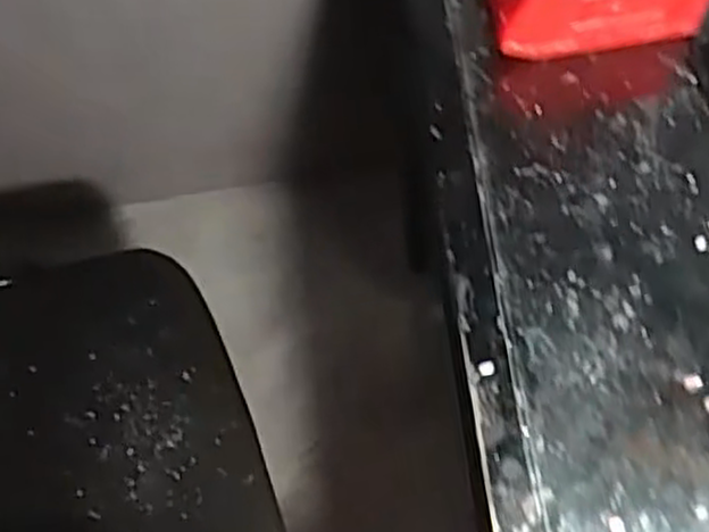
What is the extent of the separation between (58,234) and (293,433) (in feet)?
1.606

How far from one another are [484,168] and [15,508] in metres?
0.608

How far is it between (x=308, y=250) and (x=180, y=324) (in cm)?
49.0

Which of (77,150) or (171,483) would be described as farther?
(77,150)

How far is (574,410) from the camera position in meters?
0.603

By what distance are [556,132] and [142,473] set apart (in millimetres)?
546

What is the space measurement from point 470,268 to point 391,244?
0.726 m

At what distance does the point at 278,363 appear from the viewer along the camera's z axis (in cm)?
137.6

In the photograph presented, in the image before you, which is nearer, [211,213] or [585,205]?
[585,205]

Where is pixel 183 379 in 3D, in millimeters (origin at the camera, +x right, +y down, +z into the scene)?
(-178, 120, 935)

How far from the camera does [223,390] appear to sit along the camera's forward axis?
929mm

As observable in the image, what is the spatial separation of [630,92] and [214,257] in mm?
852

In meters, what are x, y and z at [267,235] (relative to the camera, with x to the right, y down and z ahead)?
(-0.137, -0.047, 1.427)

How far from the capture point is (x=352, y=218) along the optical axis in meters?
1.367

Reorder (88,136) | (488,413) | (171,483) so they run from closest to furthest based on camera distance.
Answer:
(488,413) → (171,483) → (88,136)

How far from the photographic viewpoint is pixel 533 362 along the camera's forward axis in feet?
2.024

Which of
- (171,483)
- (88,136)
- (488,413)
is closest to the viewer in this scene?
(488,413)

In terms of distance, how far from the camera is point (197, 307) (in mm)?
962

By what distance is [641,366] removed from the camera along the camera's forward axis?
610 millimetres

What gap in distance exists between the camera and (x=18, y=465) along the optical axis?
0.936 meters

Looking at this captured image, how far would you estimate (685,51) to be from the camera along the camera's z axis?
2.283ft

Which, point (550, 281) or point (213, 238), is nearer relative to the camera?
point (550, 281)

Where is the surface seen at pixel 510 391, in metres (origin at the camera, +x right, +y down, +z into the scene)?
(0.111, 0.089, 0.611)
